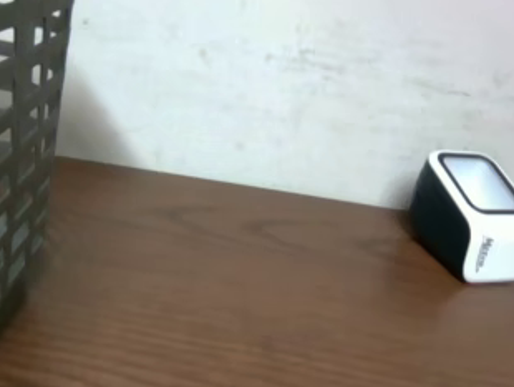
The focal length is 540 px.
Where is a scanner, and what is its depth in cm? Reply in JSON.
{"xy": [480, 215], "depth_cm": 48.3}
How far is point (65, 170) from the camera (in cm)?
58.3
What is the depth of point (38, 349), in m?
0.345
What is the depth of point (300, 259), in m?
0.494
